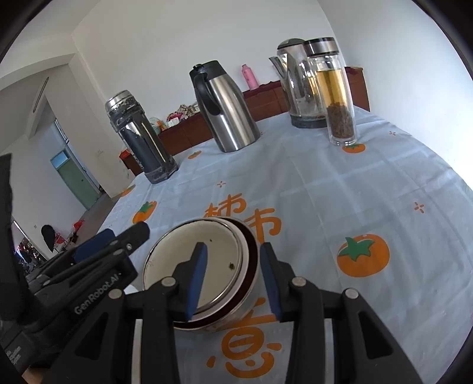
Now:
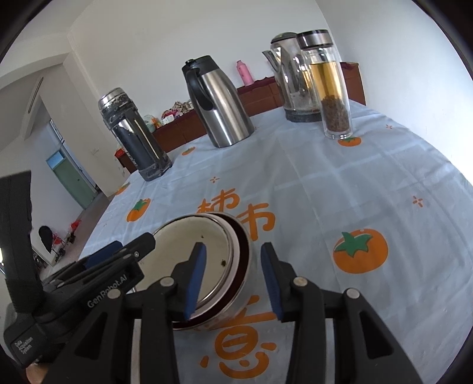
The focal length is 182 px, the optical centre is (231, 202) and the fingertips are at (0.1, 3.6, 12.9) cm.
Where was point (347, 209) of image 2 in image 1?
[350, 215]
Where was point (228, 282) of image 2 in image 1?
[237, 285]
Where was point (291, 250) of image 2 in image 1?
[295, 254]
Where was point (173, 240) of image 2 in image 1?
[182, 244]
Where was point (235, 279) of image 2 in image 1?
[244, 282]
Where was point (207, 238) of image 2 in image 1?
[216, 242]
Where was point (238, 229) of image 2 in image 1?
[247, 233]
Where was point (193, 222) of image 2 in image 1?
[202, 226]
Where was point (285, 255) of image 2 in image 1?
[290, 258]
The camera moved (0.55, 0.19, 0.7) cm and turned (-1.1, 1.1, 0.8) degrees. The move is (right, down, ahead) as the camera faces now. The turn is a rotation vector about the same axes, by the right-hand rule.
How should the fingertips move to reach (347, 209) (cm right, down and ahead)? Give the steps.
Same point in image 1: (350, 215)
Lens distortion: too large to triangulate
Depth ≈ 18.9 cm
Right of the camera ≈ 14.1 cm
Down from the camera ≈ 0.9 cm
Offset = (right, down, depth) - fingertips = (14.1, 0.9, 18.9) - (0.1, 3.6, 12.9) = (14.0, -2.7, 6.0) cm
Between the fingers? no
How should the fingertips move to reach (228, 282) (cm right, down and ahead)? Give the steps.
Same point in image 1: (237, 285)
Lens distortion: small
Corrected for the turn = (237, 285) rotated by (1.1, -1.1, -0.8) degrees = (235, 281)
Disparity in x = 235 - 228 = 7 px, too small to triangulate
Depth ≈ 12.0 cm
Right of the camera ≈ -0.2 cm
Down from the camera ≈ 5.7 cm
Offset = (right, down, depth) - fingertips = (-0.2, 5.7, 12.0) - (0.1, 3.6, 12.9) = (-0.3, 2.1, -0.9) cm
Between the fingers? maybe
